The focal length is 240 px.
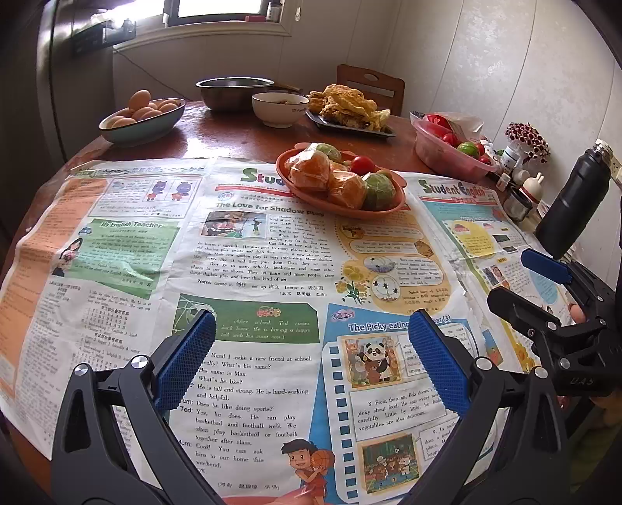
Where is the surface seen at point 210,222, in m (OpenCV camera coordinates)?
(-0.097, -0.026, 0.218)

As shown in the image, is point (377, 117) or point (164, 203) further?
point (377, 117)

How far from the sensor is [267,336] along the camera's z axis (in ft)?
0.508

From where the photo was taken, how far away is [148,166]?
26.3 cm

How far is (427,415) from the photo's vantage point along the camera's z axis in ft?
0.411

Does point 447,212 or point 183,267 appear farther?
point 447,212

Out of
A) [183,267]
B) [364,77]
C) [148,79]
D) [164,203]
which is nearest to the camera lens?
[183,267]

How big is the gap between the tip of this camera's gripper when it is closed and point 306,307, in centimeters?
4.7

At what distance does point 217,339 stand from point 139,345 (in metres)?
0.060

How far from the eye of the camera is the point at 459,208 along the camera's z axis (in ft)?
1.104

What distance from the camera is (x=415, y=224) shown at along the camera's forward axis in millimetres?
278

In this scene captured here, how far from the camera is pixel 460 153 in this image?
0.343m

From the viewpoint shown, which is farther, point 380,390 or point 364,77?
point 364,77

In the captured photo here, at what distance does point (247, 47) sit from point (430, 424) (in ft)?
4.588

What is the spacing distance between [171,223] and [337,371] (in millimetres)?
199

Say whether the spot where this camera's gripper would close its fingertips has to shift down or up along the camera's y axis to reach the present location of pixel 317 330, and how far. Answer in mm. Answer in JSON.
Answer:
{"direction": "down", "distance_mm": 23}

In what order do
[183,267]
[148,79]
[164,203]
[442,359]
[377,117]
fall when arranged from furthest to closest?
1. [148,79]
2. [377,117]
3. [164,203]
4. [183,267]
5. [442,359]

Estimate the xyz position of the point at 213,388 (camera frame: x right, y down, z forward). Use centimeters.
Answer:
(-6.1, 8.7, 12.2)

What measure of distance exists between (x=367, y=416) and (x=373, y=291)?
10.3 cm

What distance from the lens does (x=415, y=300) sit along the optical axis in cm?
19.8

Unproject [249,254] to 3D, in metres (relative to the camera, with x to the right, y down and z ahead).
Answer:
(-0.052, 0.005, 0.200)

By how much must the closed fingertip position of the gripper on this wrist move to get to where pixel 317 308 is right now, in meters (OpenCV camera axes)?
(0.005, 0.010, 0.047)

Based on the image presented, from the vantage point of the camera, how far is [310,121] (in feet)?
1.596

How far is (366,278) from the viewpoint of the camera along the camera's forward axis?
205 millimetres

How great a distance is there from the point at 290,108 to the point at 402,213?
0.274 metres

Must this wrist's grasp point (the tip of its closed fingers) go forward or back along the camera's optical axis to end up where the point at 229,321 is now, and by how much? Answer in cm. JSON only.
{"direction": "forward", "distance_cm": 2.6}

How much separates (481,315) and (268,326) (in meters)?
0.213
